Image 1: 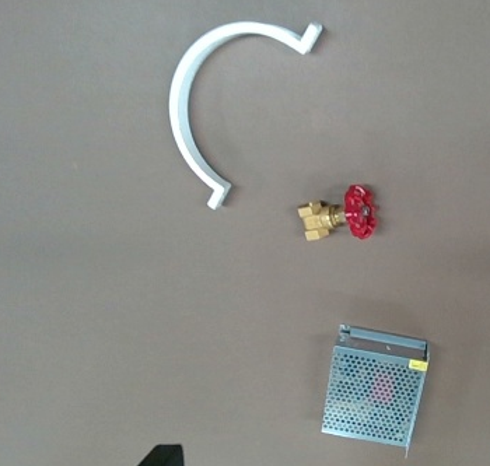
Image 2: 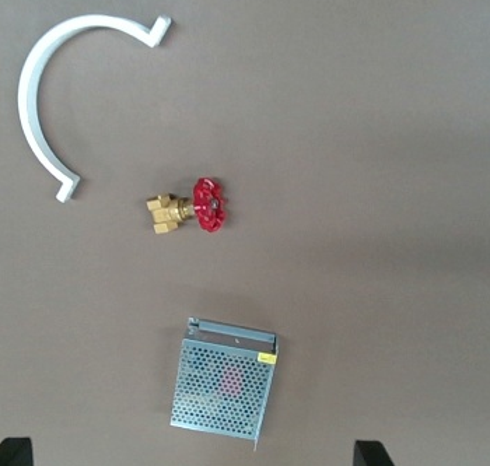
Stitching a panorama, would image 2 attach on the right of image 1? yes
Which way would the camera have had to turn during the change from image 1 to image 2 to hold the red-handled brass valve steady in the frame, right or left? left
